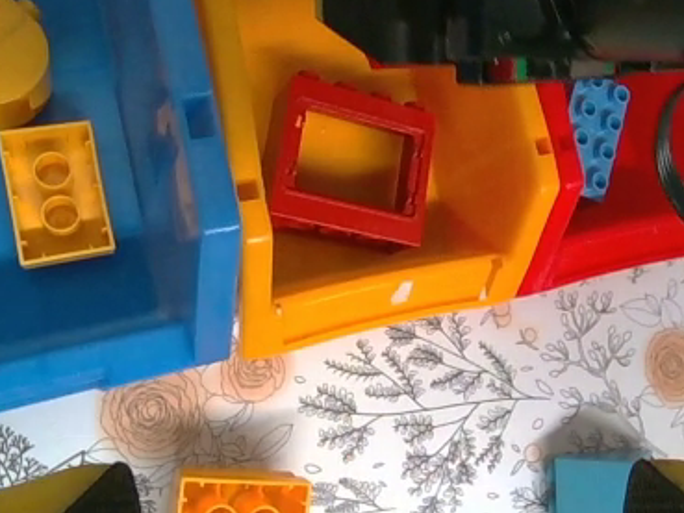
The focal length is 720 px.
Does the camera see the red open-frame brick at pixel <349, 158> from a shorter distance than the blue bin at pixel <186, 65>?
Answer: no
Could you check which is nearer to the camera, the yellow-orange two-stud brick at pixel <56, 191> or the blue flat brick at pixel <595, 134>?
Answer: yellow-orange two-stud brick
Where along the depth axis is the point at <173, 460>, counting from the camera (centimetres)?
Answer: 28.5
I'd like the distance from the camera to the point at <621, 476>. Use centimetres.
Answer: 31.3
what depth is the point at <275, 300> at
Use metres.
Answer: 0.260
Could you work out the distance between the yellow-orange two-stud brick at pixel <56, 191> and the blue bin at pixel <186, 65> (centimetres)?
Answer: 9.7
